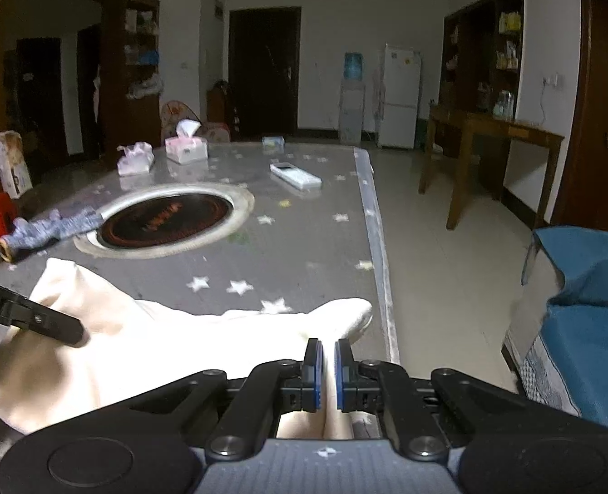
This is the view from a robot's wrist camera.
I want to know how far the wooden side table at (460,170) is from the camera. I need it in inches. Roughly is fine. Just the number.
75
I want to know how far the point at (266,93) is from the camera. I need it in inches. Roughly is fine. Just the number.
174
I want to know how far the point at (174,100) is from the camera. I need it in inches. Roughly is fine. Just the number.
148
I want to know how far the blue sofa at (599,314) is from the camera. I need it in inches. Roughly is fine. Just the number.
28
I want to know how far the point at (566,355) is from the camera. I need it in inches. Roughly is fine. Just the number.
25
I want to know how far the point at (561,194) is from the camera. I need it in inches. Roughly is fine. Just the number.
68
